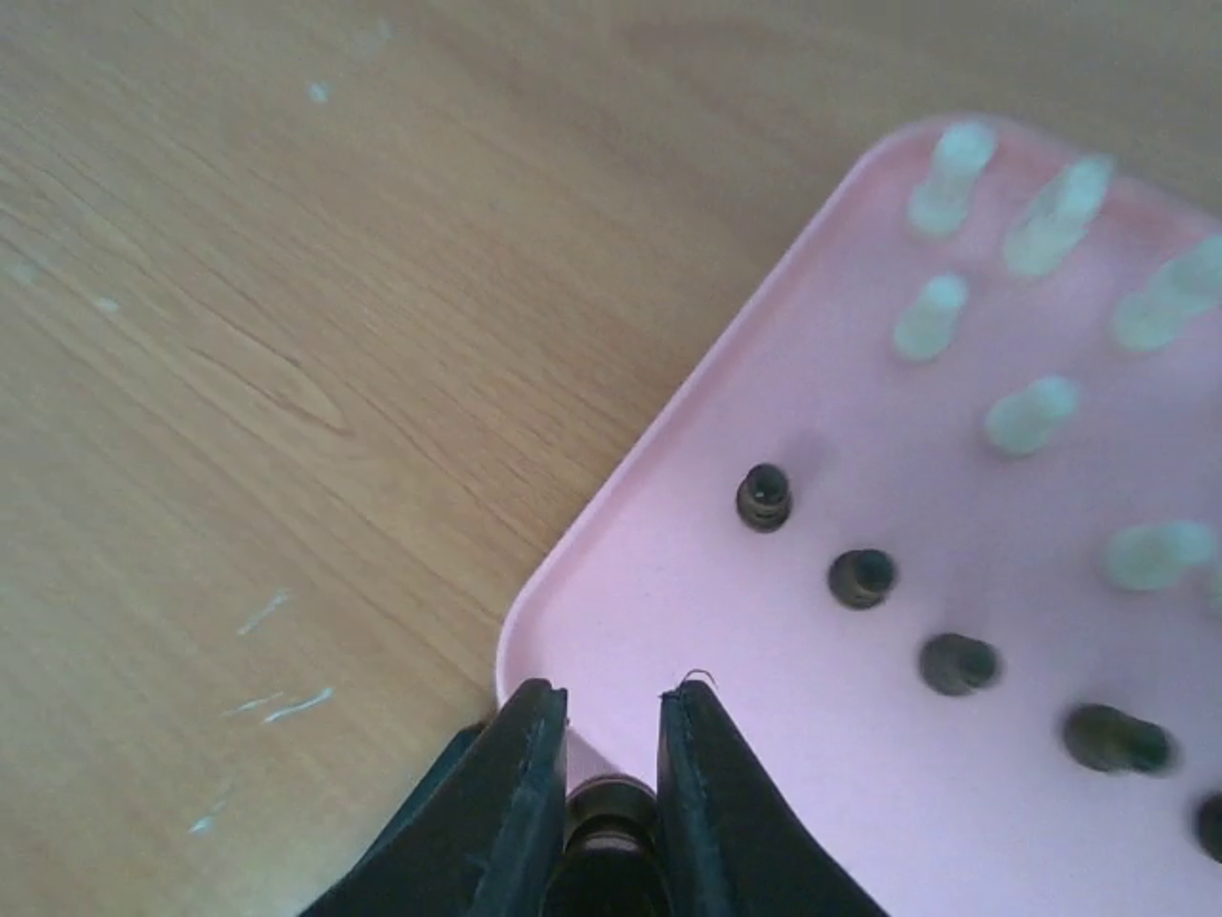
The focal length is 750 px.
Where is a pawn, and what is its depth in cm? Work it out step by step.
Pixel: (1020, 425)
Opposite edges: (1013, 394), (1052, 433)
Span in the image = sqrt((1052 - 1013)**2 + (433 - 394)**2) = 55 px
Real span ~ 1.3 cm
Depth = focal length * real span / span in the image = 750 * 1.3 / 55 = 17.7 cm
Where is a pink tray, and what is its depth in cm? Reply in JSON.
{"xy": [957, 807], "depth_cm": 18.1}
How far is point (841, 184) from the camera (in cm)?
21.6
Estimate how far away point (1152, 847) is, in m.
0.173
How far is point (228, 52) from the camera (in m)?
0.282
